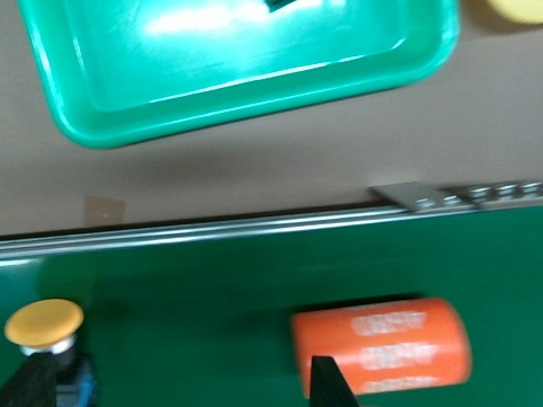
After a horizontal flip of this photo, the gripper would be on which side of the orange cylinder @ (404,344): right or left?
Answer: Right.
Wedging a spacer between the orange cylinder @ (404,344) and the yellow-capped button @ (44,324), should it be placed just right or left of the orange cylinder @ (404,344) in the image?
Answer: Left.
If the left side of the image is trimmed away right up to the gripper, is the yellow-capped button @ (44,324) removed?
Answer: Yes.
